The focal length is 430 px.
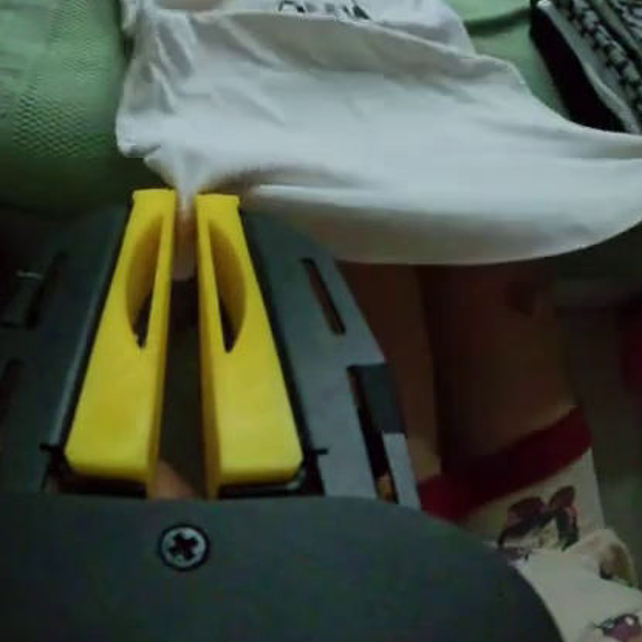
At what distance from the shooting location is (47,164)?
1.237ft

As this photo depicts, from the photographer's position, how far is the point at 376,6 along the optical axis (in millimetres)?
586

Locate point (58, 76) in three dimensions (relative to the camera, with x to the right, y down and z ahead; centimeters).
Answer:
(-29.3, -27.7, 37.7)

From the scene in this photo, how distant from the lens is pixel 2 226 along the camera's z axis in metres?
0.520

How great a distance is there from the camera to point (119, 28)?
42.5 cm

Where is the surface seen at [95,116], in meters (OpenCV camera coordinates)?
(-0.241, -0.220, 0.390)

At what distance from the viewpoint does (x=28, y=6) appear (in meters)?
0.374

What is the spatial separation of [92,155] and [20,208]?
0.133 meters

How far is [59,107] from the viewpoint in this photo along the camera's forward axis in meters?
0.371

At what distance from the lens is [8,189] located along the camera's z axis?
37.9 cm

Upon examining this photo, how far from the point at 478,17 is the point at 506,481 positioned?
75.0 cm

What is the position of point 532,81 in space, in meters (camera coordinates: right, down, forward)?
(0.419, -0.403, 0.693)

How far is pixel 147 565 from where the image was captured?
50 mm

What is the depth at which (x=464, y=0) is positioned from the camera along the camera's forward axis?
2.282ft
